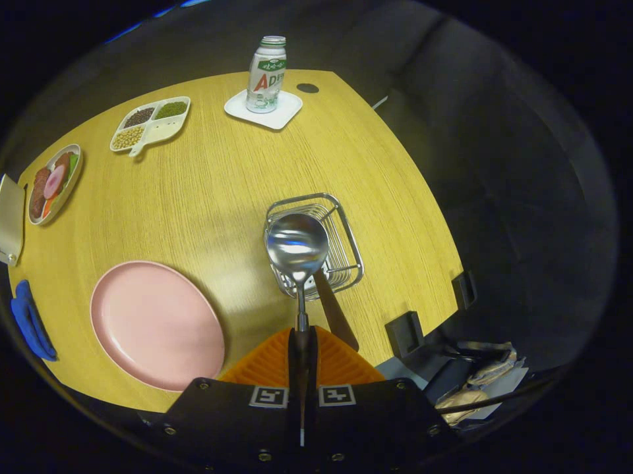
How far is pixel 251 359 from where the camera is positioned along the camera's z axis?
91mm

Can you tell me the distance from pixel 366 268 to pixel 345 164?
20.5 cm

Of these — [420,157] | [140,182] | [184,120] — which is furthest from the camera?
[420,157]

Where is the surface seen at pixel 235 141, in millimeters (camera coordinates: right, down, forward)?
(-135, -189, 316)

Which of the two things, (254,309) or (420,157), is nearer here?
(254,309)

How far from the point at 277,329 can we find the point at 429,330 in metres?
0.253

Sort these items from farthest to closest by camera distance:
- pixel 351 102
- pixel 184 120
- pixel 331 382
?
pixel 351 102 → pixel 184 120 → pixel 331 382

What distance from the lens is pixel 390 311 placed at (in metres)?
0.294

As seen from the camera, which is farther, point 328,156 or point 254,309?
point 328,156

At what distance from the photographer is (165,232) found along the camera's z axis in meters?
0.245

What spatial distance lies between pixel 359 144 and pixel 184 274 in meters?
0.396

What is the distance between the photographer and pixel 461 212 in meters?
0.558

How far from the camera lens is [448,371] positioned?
18.54 inches

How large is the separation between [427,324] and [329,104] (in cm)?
54.6

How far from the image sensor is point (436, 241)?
0.360 metres

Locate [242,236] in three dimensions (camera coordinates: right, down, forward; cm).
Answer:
(-9.7, -0.1, 27.6)

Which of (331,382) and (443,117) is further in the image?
(443,117)

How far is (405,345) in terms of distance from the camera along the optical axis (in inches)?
10.51

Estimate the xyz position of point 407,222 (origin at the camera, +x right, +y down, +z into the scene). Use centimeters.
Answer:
(16.0, -3.1, 35.6)

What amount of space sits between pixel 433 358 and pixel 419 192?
727mm

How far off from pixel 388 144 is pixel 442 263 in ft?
0.978

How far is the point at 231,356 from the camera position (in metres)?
0.222

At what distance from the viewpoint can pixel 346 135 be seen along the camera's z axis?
15.11 inches
